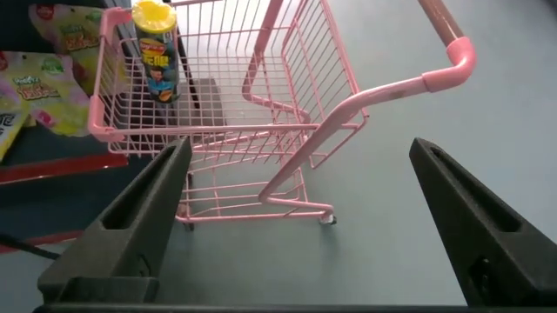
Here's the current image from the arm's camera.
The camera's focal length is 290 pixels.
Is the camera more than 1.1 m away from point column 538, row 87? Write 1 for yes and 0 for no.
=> 1
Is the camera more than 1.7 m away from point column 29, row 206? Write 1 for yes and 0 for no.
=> 0
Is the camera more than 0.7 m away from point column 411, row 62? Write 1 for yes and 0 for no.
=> 1
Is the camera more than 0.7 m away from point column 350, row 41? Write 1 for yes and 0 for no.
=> 1
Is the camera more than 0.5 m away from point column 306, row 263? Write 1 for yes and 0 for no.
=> 1
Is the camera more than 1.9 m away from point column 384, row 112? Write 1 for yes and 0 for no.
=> 0
